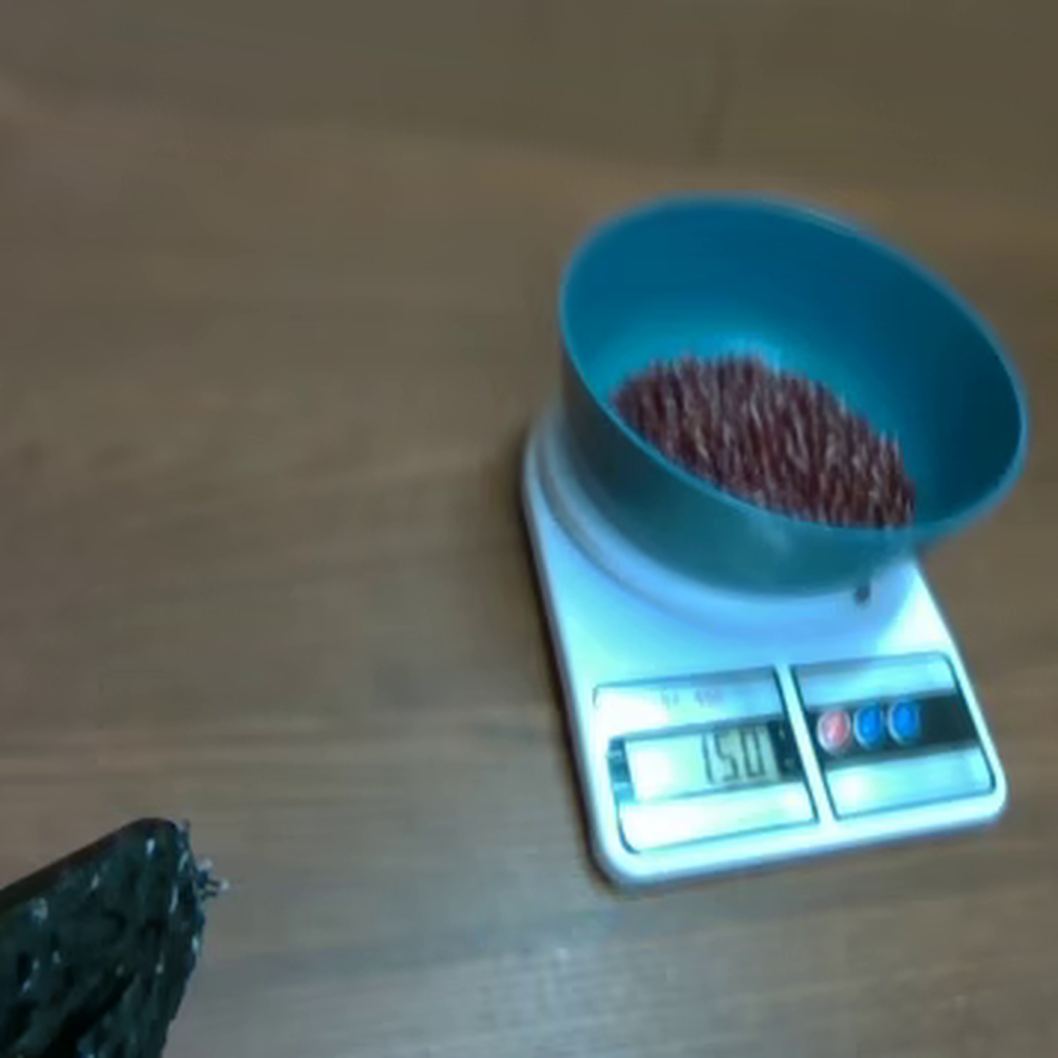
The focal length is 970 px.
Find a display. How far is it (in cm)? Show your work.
Location: (683, 766)
Opposite edges: (628, 771), (775, 749)
Apparent size = sqrt((775 - 628)^2 + (771 - 749)^2) = 149 px
Physical size ≈ 5.2 cm
Depth = focal length * physical size / apparent size = 970 * 5.2 / 149 = 33.9 cm
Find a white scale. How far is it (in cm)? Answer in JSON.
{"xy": [774, 712], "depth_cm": 33.3}
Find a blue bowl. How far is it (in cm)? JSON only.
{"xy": [709, 277], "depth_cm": 38.9}
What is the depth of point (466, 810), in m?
0.303
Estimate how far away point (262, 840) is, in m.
0.282
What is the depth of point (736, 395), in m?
0.386
